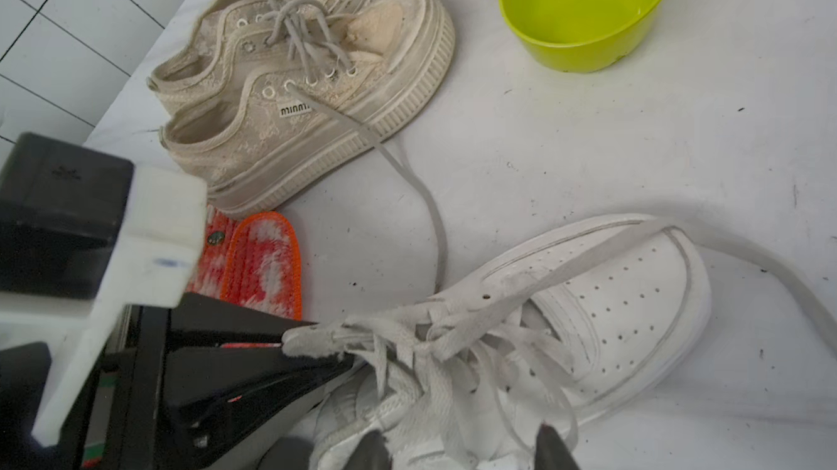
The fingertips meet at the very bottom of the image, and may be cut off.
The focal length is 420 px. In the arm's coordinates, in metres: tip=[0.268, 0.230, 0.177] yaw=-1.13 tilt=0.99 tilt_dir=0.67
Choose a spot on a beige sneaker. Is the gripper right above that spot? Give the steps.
Beige sneaker: pixel (320, 91)
Going straight down, the gripper lands at: (555, 454)
Offset right in the image ≈ -0.147 m
Offset up in the image ≈ 0.231 m
Image right, in the arm's axes = (cos(yaw), sin(yaw)) = (cos(-1.13), sin(-1.13)) = (0.427, -0.904)
Image up, in the arm's axes = (-sin(yaw), cos(yaw)) = (0.904, 0.427)
Move = offset right × image right + offset up × image up = -0.147 × (0.427, -0.904) + 0.231 × (0.904, 0.427) = (0.146, 0.232) m
Goal = tip + move = (0.268, 0.230) + (0.146, 0.232) = (0.414, 0.462) m
Distance to move = √(0.146² + 0.232²) = 0.274 m
Lined up (within 0.02 m)? 0.274 ≥ 0.02, so no
